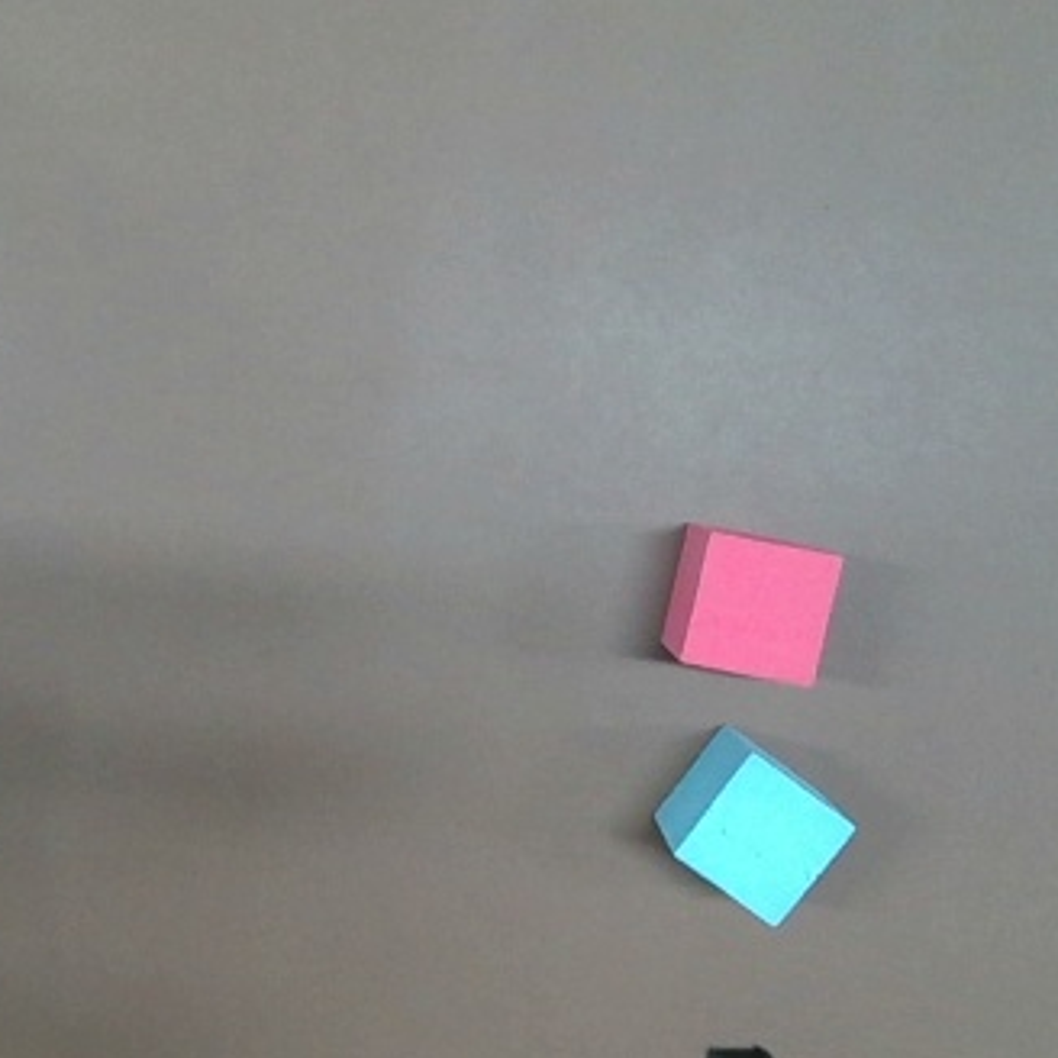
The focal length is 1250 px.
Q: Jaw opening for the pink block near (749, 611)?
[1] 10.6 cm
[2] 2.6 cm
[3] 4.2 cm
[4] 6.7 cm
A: 4
